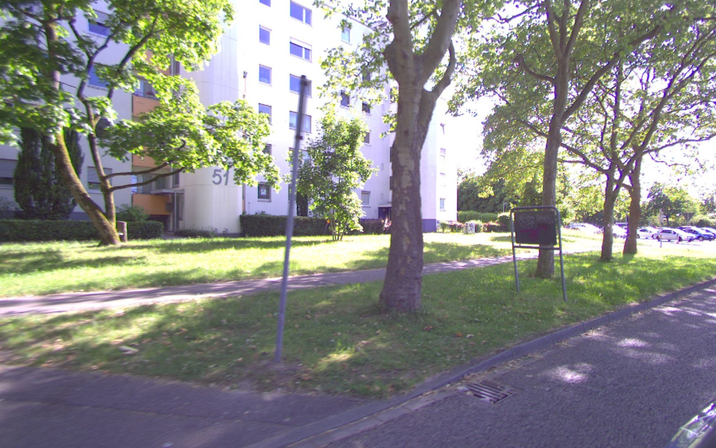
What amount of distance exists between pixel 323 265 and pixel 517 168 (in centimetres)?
1995

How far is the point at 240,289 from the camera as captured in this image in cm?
783

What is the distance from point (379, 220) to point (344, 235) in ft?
27.4

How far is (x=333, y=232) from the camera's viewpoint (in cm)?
2141

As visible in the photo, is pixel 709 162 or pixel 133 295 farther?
pixel 709 162

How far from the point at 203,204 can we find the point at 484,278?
17.2m

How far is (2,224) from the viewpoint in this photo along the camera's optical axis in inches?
646

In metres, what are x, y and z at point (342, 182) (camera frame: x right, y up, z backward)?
(-0.75, 1.96, -20.17)

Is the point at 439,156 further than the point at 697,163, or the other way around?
the point at 439,156

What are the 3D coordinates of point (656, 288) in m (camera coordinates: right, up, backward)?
(6.52, -1.35, -8.83)

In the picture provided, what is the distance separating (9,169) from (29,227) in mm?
5789

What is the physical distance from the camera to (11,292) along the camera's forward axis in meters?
7.15

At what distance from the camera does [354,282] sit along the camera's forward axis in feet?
27.8

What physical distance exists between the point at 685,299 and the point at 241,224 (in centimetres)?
2100

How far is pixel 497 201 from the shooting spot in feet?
198

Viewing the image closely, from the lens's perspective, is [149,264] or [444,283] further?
[149,264]

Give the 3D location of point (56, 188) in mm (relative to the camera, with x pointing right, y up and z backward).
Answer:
(-13121, 1481, -18056)

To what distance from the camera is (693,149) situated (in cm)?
2470

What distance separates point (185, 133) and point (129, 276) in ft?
15.9

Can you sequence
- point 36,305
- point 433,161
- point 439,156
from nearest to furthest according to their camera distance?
point 36,305
point 433,161
point 439,156

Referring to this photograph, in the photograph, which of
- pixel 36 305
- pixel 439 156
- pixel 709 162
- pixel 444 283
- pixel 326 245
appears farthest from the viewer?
pixel 439 156

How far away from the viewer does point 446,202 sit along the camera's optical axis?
47.0 metres

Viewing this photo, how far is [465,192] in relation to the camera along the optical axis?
229ft
